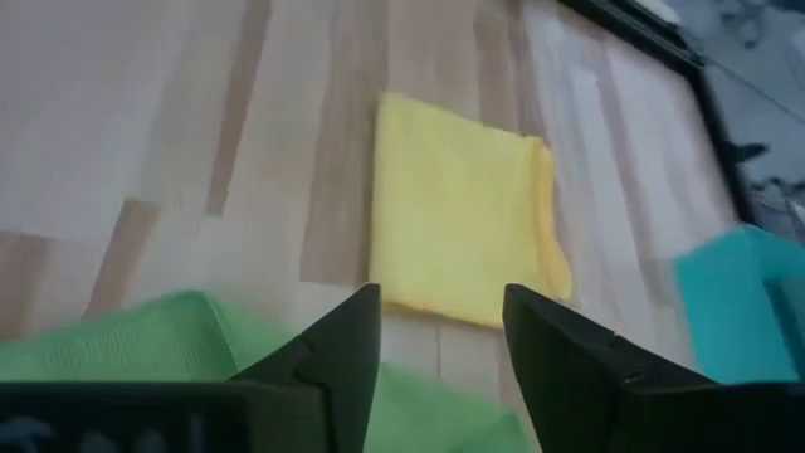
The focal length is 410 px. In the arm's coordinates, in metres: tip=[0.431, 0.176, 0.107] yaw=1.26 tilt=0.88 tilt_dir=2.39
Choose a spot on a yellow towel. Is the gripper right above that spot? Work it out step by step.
Yellow towel: pixel (459, 215)
Spot straight below the gripper: (314, 349)
Gap right in the picture ≈ 0.097 m
Gap up in the picture ≈ 0.098 m
Picture right, in the arm's axes = (cos(yaw), sin(yaw)) = (cos(1.26), sin(1.26)) = (0.306, 0.952)
Picture up, in the arm's axes = (-sin(yaw), cos(yaw)) = (-0.952, 0.306)
Move = gap right · picture right + gap up · picture up = 0.097 · (0.306, 0.952) + 0.098 · (-0.952, 0.306) = (-0.064, 0.122) m
New position = tip + move = (0.431, 0.176) + (-0.064, 0.122) = (0.367, 0.298) m
Distance to move = √((-0.064)² + 0.122²) = 0.138 m
Lined up (within 0.02 m)? 0.138 ≥ 0.02, so no
